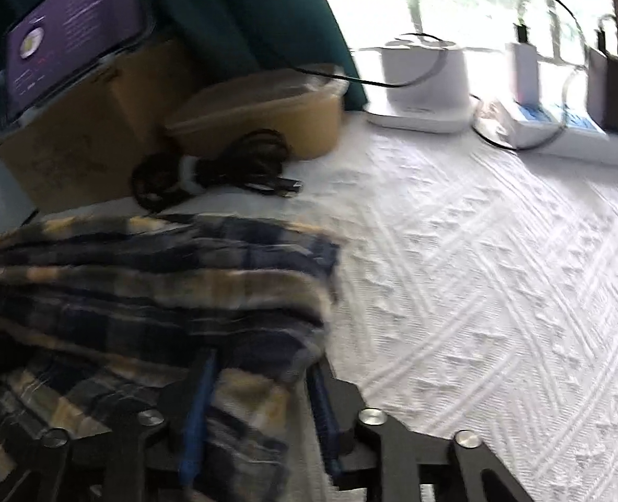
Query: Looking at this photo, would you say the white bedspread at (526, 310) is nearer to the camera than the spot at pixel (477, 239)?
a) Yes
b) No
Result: a)
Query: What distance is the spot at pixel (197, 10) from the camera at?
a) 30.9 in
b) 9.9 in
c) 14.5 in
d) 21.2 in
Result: b)
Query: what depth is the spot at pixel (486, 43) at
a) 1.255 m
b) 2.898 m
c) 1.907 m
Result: a)
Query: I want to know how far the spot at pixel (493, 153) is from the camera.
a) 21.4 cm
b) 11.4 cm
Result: a)
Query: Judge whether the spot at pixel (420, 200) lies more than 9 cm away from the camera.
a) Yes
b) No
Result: a)
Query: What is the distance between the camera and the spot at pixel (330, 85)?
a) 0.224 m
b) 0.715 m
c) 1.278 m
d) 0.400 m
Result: a)
